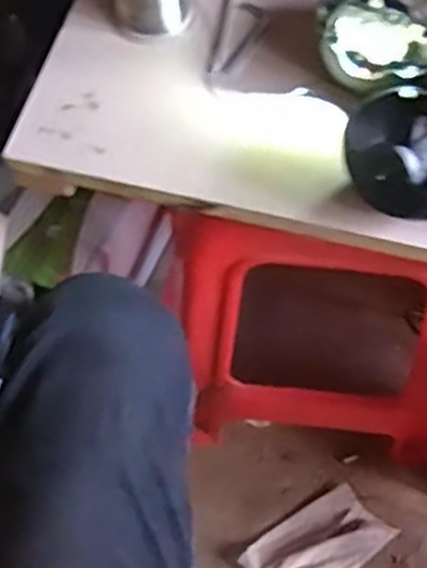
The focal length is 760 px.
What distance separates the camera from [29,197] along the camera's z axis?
0.875 meters

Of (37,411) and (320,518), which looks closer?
(37,411)

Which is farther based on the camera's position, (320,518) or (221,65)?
(320,518)

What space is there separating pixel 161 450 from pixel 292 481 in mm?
471

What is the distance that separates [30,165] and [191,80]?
0.144 metres

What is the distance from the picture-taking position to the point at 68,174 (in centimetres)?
60.6

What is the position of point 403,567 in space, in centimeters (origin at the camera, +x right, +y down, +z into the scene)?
(22.4, 33.4, 86.0)

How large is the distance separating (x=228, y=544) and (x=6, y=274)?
399 mm

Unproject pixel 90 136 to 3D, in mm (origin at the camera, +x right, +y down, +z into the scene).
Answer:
(-94, -112, 614)

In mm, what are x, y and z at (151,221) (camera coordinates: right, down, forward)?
(-75, -75, 967)

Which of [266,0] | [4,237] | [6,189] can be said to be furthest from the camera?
[6,189]

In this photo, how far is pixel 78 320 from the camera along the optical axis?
1.606ft

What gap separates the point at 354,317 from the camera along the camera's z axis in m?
1.009

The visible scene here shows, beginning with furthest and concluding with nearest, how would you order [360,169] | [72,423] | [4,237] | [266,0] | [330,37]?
[4,237] > [266,0] > [330,37] > [360,169] > [72,423]

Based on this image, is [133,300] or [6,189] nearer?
[133,300]

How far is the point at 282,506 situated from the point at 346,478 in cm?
8.7

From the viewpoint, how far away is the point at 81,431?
1.554ft

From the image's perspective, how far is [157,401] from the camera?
1.609ft

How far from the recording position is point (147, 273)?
3.383 ft

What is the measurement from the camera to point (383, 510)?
898 mm

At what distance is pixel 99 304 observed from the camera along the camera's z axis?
49.1cm

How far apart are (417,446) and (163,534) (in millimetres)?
505

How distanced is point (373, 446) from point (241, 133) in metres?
0.480
